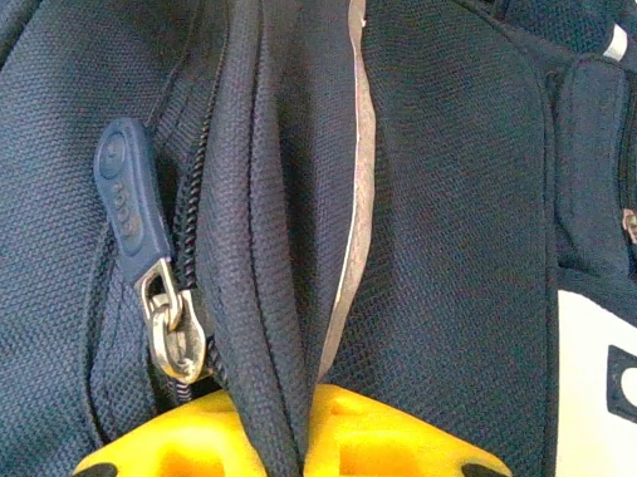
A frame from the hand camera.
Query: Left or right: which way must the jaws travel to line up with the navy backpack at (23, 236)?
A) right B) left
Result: B
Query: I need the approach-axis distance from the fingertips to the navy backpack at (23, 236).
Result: 19 millimeters
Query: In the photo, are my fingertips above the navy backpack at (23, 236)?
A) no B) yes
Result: A
